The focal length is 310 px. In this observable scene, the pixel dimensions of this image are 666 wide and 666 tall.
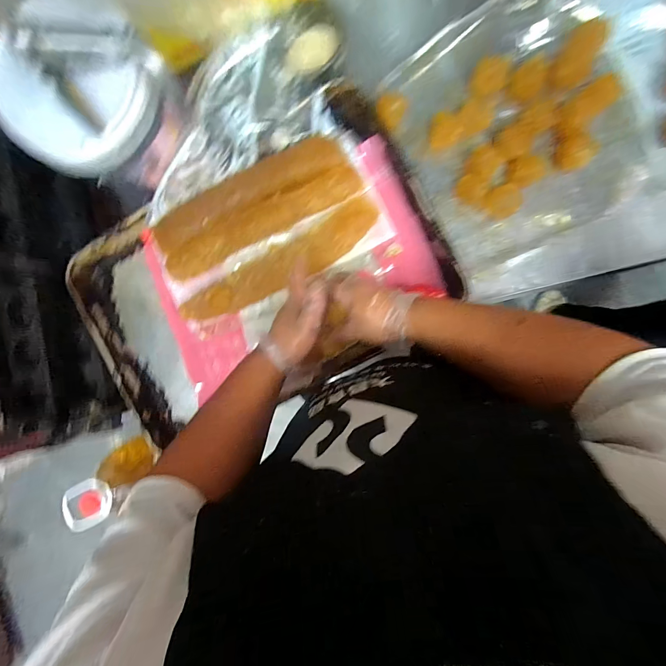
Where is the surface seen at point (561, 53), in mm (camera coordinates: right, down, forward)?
(331, -405, 450)

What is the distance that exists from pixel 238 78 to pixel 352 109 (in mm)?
183

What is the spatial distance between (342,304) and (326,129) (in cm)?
29.2

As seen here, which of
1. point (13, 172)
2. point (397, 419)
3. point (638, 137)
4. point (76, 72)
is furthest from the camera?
point (13, 172)

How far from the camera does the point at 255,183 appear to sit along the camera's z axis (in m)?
0.502

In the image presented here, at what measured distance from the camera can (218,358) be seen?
57.5cm

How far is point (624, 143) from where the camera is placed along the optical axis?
45.2 centimetres

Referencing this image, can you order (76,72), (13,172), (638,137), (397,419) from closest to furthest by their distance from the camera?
(397,419) < (76,72) < (638,137) < (13,172)

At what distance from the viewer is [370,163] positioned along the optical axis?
0.499 meters

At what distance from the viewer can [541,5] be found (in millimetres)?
459

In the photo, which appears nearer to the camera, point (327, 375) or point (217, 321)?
point (327, 375)

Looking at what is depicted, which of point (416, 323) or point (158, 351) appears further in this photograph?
point (158, 351)

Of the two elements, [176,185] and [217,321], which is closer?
[176,185]

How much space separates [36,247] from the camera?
1.880ft

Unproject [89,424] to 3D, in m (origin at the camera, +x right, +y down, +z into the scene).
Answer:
(-0.487, 0.184, 0.622)

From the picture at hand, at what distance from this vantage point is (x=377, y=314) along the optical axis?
385 mm

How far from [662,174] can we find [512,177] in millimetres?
249

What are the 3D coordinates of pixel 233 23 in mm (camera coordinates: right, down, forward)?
(-147, -455, 456)

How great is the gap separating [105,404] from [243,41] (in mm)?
720

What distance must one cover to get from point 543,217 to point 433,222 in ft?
0.583

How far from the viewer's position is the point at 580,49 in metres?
0.443

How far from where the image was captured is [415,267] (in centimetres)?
49.3

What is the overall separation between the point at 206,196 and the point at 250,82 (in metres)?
0.186
